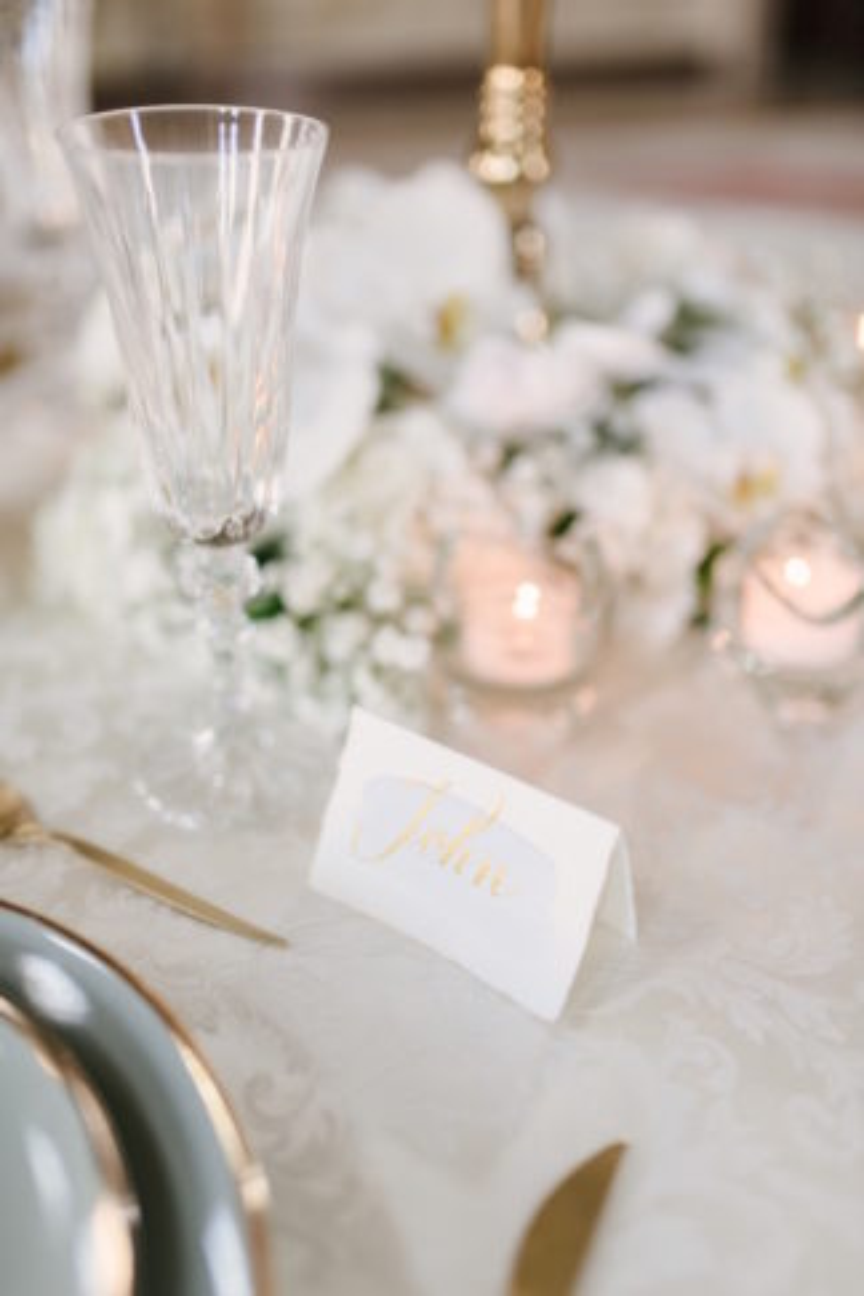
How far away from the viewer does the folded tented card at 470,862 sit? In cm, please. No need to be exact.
52 cm
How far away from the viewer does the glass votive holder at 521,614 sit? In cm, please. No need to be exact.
64 cm
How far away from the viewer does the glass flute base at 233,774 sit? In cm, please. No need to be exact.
60 cm
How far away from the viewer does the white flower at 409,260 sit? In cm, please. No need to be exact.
79 cm
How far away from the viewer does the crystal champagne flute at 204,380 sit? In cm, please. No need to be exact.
54 cm
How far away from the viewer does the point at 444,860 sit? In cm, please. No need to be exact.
52 cm
